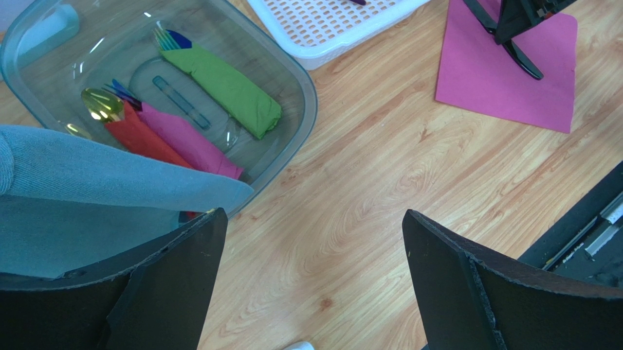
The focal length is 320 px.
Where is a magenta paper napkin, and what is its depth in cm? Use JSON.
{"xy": [485, 85], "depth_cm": 46.1}
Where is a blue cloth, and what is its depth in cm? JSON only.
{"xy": [94, 198], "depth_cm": 14.5}
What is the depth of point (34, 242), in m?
0.15
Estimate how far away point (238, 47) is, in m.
0.46
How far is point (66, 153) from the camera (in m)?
0.14
